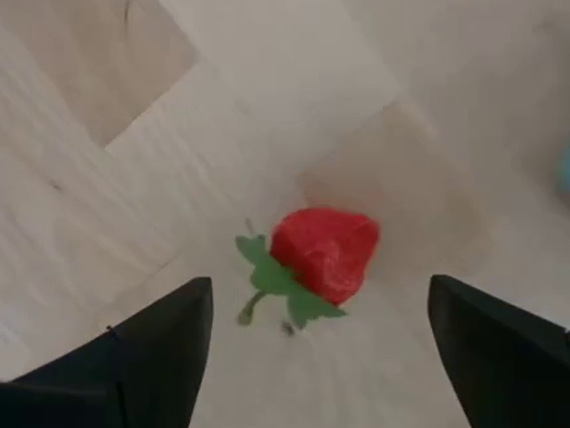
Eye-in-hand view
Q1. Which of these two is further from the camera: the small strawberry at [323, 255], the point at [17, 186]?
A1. the point at [17, 186]

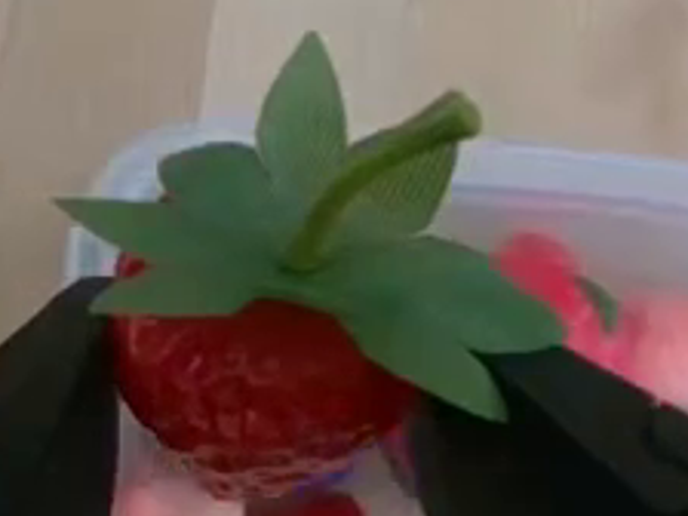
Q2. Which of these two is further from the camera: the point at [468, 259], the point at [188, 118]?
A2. the point at [188, 118]

